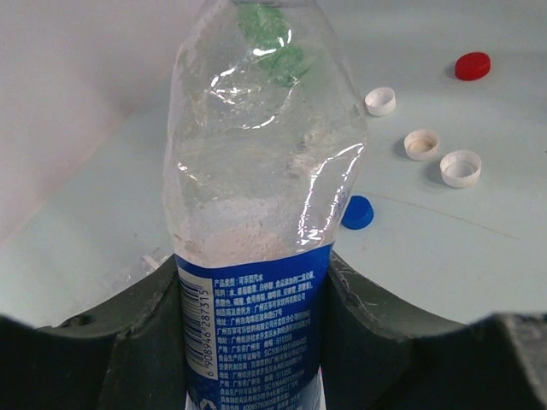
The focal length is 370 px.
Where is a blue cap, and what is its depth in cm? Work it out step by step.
Pixel: (359, 211)
Edge pixels: (352, 229), (366, 199)
Size in pixels = sqrt((366 - 352)^2 + (229 - 199)^2) = 33 px
Real size ≈ 3.0 cm
Distance from the camera = focal length * real size / size in pixels = 370 * 3.0 / 33 = 33.6 cm
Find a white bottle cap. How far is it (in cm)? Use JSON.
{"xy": [462, 161], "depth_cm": 31.5}
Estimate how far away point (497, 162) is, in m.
0.308
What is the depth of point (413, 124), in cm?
37.1
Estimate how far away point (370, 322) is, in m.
0.075
